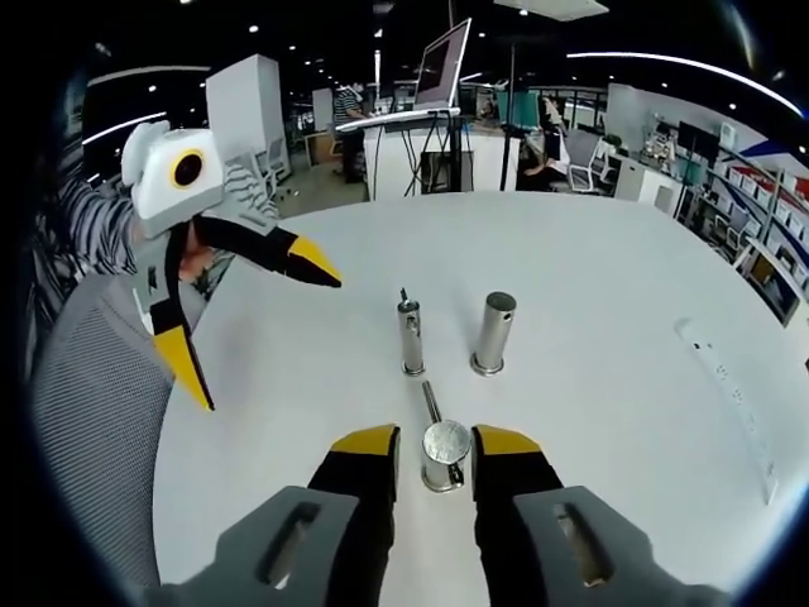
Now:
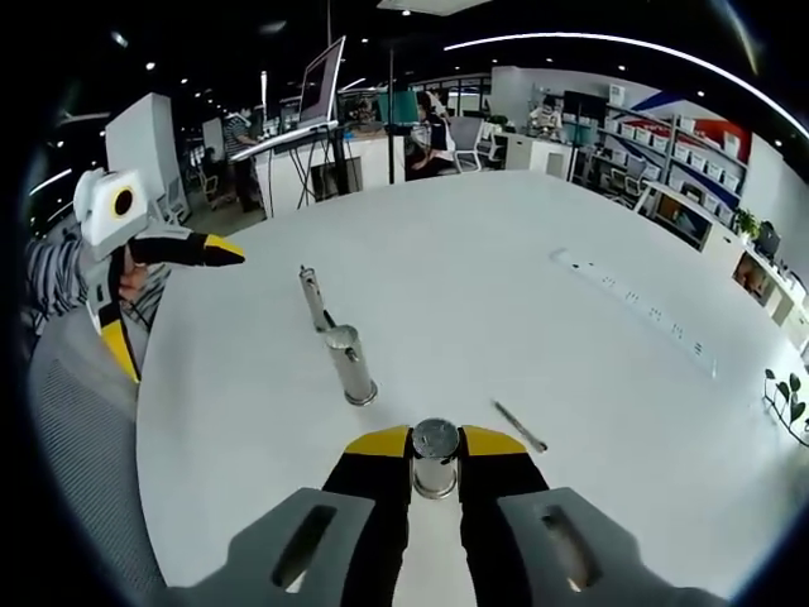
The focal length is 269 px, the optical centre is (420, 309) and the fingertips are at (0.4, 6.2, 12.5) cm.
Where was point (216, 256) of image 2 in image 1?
[301, 266]
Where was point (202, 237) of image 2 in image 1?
[288, 238]
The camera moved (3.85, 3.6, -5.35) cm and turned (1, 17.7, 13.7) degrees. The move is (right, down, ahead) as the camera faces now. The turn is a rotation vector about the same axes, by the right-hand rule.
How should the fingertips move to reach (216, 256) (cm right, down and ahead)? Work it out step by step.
Same point in image 1: (301, 266)
Lens distortion: too large to triangulate
Estimated depth ~ 20.1 cm
Right of the camera ~ -19.8 cm
Down from the camera ~ -5.2 cm
From the fingertips = (right, down, depth) - fingertips = (-19.8, -5.2, 20.1) - (0.4, 6.2, 12.5) = (-20.2, -11.4, 7.6) cm
If I closed now, would that point be between the fingertips? no
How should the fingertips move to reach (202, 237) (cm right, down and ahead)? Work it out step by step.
Same point in image 1: (288, 238)
Lens distortion: too large to triangulate
Estimated depth ~ 19.1 cm
Right of the camera ~ -21.4 cm
Down from the camera ~ -7.1 cm
From the fingertips = (right, down, depth) - fingertips = (-21.4, -7.1, 19.1) - (0.4, 6.2, 12.5) = (-21.8, -13.3, 6.6) cm
If I closed now, would that point be between the fingertips? no
